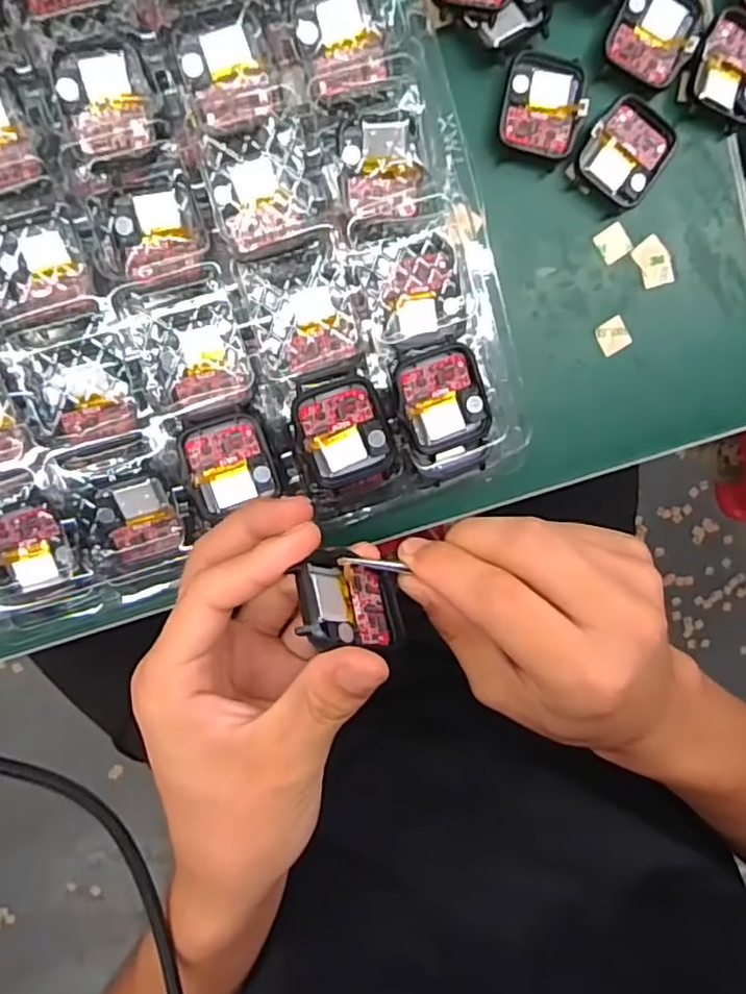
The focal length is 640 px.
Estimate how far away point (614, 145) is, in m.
0.295
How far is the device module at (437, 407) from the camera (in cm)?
28.1
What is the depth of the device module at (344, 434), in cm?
27.6
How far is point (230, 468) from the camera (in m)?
0.273
